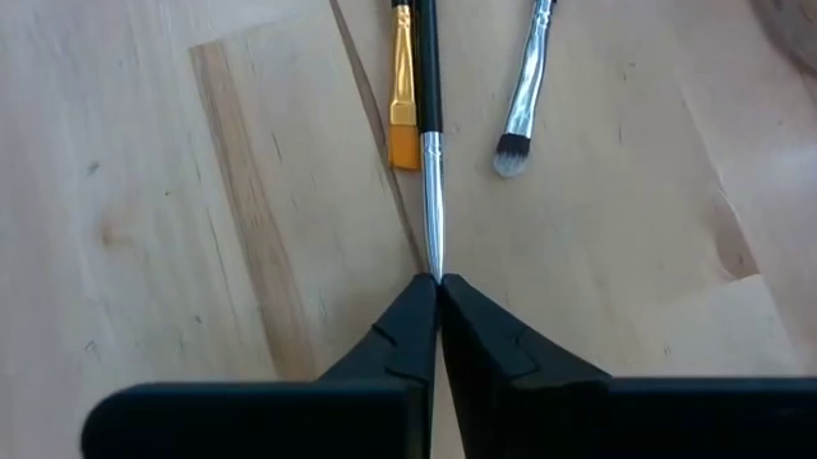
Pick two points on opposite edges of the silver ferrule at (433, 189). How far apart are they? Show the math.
Physical size ~ 3.8 cm
Endpoints: (431, 131), (438, 282)
Apparent size = sqrt((438 - 431)**2 + (282 - 131)**2) = 151 px
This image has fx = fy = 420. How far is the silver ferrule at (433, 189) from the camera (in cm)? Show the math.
Distance = focal length * physical size / apparent size = 420 * 3.8 / 151 = 10.6 cm
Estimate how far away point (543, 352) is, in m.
0.066
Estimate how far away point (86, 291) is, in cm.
10.3
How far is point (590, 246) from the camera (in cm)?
10.6
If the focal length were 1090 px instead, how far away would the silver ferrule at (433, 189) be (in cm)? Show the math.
Distance = focal length * physical size / apparent size = 1090 * 3.8 / 151 = 27.4 cm
